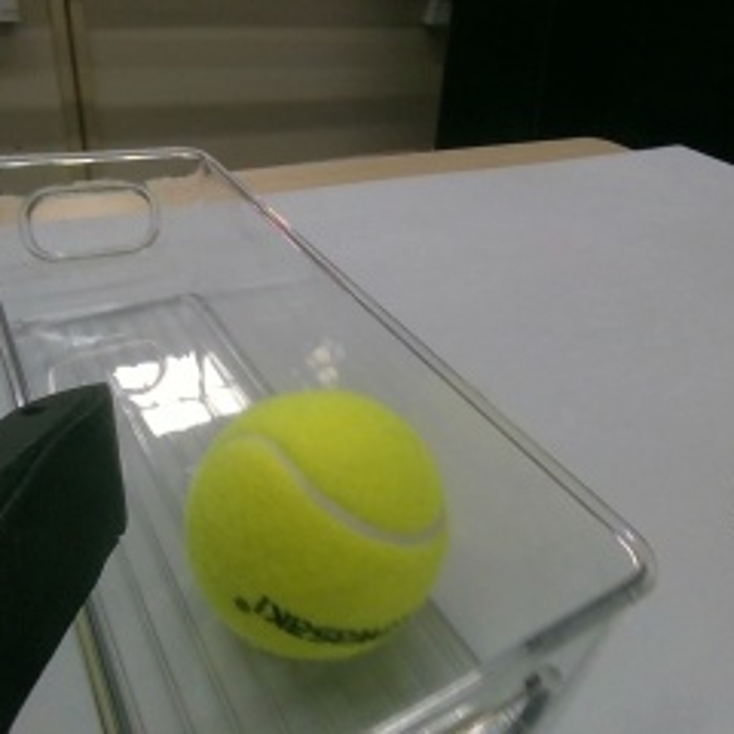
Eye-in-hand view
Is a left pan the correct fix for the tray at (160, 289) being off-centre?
Yes.
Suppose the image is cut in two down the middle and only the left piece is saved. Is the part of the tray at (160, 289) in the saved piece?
Yes.
